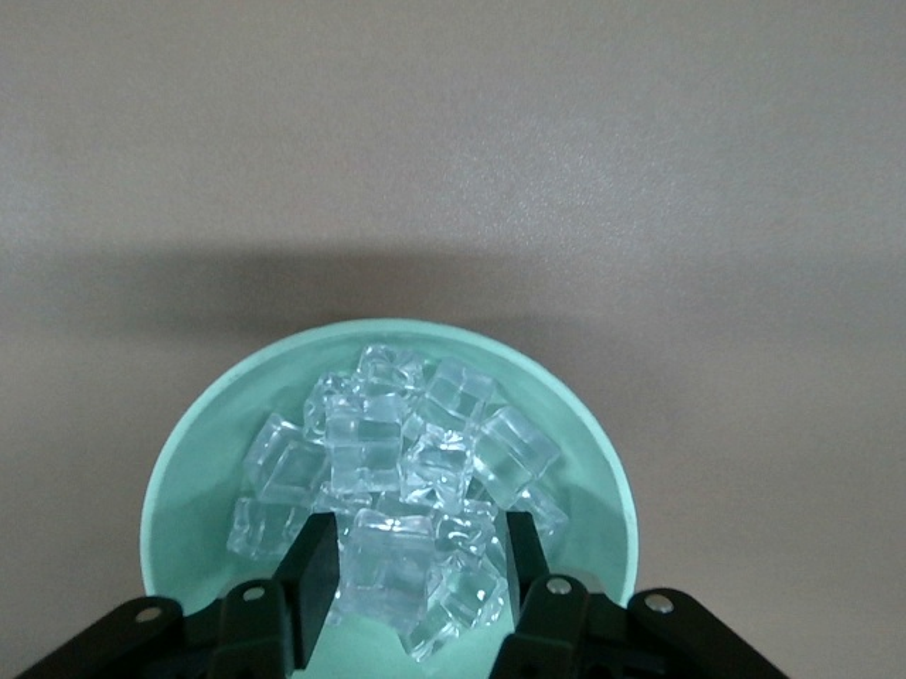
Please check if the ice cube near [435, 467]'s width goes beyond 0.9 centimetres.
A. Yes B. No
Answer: A.
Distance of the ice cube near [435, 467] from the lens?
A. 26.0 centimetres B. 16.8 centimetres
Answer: B.
